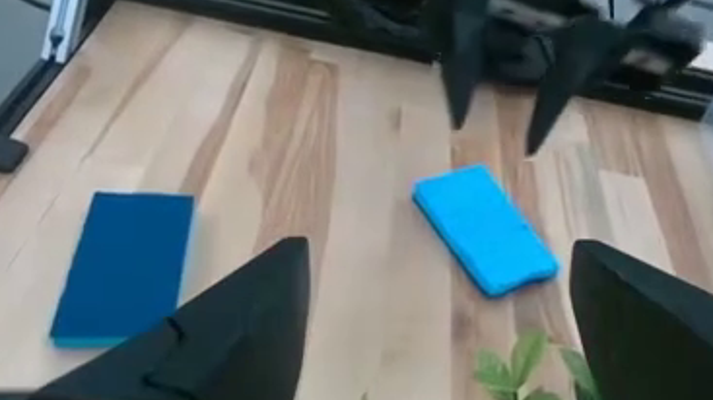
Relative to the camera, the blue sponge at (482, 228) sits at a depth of 0.46 meters.
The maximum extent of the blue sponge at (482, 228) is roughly 0.10 meters.
